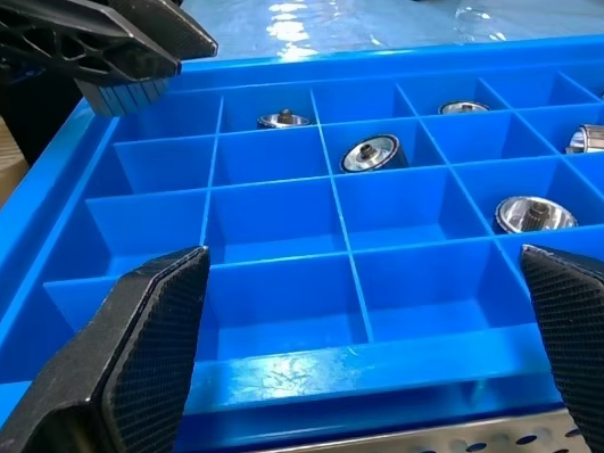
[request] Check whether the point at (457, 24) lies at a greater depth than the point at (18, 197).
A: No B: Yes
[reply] B
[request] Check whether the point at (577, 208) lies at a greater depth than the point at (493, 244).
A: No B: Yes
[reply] B
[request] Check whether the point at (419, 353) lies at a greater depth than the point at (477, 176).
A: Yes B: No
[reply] B
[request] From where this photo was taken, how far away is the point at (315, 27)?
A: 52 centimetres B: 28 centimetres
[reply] A
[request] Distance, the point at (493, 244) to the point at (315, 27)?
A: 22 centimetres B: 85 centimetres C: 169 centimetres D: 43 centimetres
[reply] D
